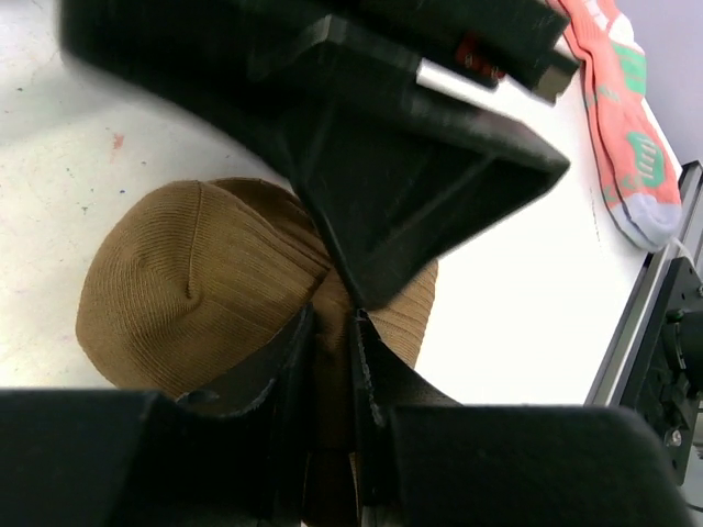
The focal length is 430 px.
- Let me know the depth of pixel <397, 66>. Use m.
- About 0.075 metres
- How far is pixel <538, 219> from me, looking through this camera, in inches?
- About 11.2 inches
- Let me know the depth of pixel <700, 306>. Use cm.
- About 37.7 centimetres
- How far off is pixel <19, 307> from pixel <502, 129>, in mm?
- About 139 millimetres
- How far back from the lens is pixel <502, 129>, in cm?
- About 9.9 centimetres
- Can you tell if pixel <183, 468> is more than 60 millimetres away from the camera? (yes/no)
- No
